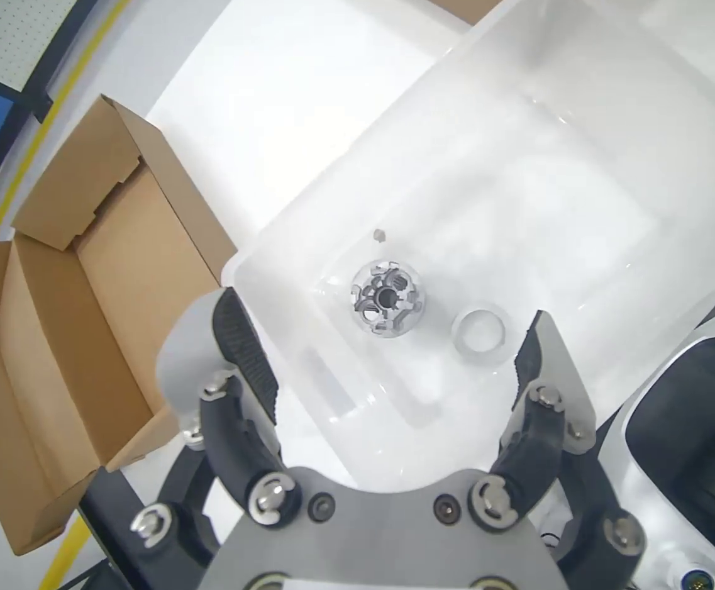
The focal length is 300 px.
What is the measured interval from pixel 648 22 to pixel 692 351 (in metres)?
0.275

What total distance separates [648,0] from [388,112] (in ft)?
0.885

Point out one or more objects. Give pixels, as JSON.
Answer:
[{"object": "white plastic ring", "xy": [478, 333]}]

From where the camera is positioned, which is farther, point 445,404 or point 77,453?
point 77,453

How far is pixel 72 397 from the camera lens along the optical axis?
0.298 m

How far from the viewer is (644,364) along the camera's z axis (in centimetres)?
21.1

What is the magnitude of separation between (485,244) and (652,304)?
13.1 centimetres

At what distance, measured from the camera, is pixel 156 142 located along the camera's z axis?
0.323m

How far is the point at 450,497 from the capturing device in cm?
6.2

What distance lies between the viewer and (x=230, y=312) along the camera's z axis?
0.104 metres

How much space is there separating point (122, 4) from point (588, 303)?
172.2 cm

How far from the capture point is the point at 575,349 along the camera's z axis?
0.226 meters

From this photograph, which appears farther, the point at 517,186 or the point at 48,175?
the point at 48,175

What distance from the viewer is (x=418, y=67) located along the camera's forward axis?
266 mm

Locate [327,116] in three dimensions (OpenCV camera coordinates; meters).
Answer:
(-0.029, -0.172, 0.290)

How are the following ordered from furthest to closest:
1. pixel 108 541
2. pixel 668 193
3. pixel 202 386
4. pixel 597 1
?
1. pixel 108 541
2. pixel 668 193
3. pixel 597 1
4. pixel 202 386

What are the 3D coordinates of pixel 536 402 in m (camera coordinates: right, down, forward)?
(0.049, 0.030, 0.080)

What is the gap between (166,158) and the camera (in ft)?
1.049
